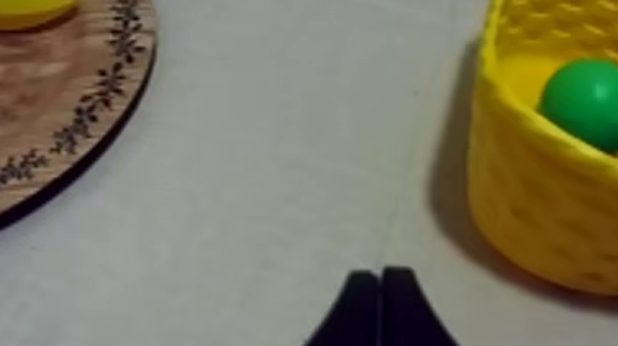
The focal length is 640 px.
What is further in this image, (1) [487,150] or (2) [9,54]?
(2) [9,54]

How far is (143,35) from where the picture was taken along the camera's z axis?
386 millimetres

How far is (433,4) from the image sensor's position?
0.461 meters

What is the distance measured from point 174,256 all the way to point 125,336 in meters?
0.048

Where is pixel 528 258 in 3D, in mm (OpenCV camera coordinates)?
(106, 43, 297)

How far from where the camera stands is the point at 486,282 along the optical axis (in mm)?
309

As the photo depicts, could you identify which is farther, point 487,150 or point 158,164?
point 158,164

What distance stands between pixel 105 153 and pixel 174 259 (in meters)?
0.078

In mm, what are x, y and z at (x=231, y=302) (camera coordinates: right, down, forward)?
(-36, 59, 288)

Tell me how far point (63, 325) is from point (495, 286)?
210 mm

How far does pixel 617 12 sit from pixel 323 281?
0.271m

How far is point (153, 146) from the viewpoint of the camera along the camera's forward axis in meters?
0.343

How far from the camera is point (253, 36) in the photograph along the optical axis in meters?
0.413

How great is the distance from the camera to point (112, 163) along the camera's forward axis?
1.089ft

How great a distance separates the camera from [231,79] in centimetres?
38.3

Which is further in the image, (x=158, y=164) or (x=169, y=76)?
(x=169, y=76)

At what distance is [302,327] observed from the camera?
0.283 metres

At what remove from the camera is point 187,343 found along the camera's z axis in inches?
10.72

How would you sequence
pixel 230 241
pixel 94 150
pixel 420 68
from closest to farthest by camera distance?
pixel 230 241, pixel 94 150, pixel 420 68

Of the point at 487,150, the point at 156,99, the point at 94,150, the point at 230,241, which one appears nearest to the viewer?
the point at 487,150

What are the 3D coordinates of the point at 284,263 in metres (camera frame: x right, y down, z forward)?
(-0.012, 0.043, 0.305)

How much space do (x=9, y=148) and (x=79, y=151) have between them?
44 millimetres

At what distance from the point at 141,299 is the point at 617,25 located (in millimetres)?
346
